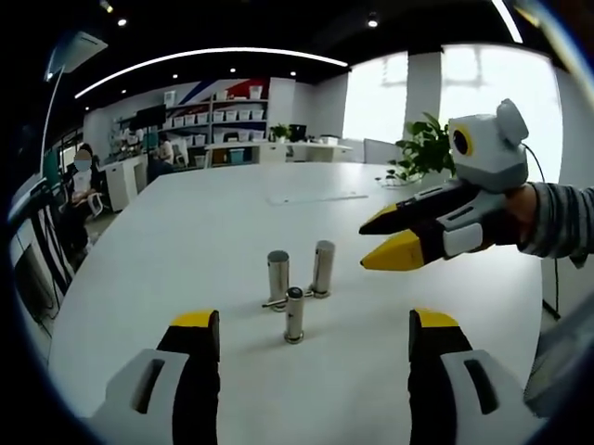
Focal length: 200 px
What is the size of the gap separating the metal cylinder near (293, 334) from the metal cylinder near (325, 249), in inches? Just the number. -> 2.2
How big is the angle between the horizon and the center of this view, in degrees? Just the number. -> 26
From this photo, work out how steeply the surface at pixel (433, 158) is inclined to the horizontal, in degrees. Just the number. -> 76
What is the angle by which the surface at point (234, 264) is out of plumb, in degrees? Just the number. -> 90
